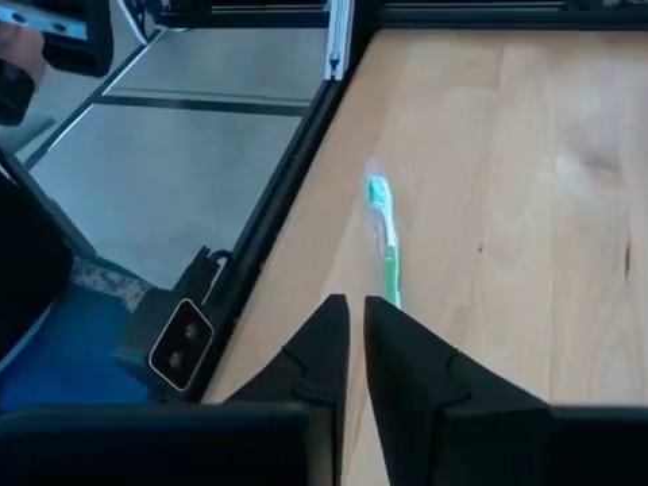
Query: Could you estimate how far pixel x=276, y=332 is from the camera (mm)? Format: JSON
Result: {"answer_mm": 284}
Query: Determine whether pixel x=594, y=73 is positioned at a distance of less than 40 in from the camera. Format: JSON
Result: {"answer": true}
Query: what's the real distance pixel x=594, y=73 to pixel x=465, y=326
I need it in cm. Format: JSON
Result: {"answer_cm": 29.0}
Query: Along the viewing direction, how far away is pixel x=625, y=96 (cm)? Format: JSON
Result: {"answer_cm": 37.2}
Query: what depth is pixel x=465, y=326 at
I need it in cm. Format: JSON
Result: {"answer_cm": 26.6}
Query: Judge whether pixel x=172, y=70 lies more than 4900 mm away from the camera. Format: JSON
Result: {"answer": false}
